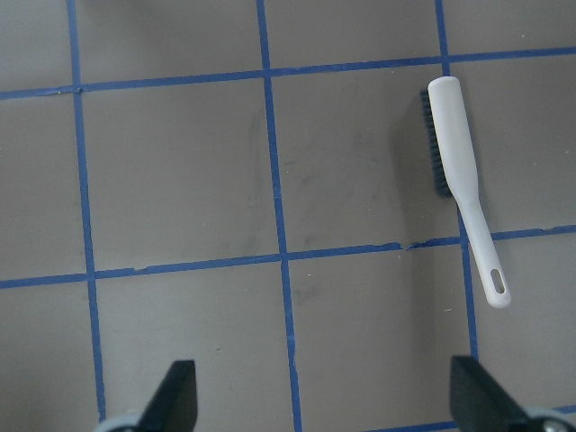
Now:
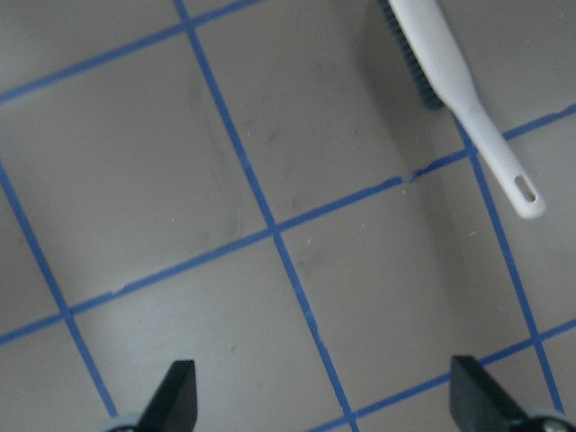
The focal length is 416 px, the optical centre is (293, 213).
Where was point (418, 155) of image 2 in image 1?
[420, 230]
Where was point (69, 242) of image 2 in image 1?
[114, 217]
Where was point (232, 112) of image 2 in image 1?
[279, 151]
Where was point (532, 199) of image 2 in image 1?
[501, 291]
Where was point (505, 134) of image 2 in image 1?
[494, 234]
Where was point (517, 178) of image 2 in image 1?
[493, 271]
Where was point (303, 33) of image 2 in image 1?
[354, 107]
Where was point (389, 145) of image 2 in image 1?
[398, 215]
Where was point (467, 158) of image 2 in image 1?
[459, 245]
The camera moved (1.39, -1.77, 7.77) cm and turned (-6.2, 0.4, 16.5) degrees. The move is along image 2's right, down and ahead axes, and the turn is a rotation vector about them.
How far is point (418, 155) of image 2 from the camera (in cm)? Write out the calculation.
In image 1: (420, 230)
Lens distortion: small
Without the rotation = (420, 230) rotated by (6.2, -0.4, -16.5) degrees = (411, 149)
Shift in x = 411 − 418 = -7 px, too small to triangulate
Depth ≈ 46.4 cm
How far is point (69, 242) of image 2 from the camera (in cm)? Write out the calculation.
In image 1: (114, 217)
Lens distortion: small
Without the rotation = (114, 217) rotated by (6.2, -0.4, -16.5) degrees = (113, 224)
Shift in x = 113 − 69 = 44 px
Pixels from centre = 113 − 293 = -180 px
Depth = (focal length × move right − pixels from centre × move ahead) ÷ shift = (416 × 1.39 − (-180) × 7.77) ÷ 44 = (578.24 − (-1398.6)) ÷ 44 = 1976.84 ÷ 44 = 44.9 cm
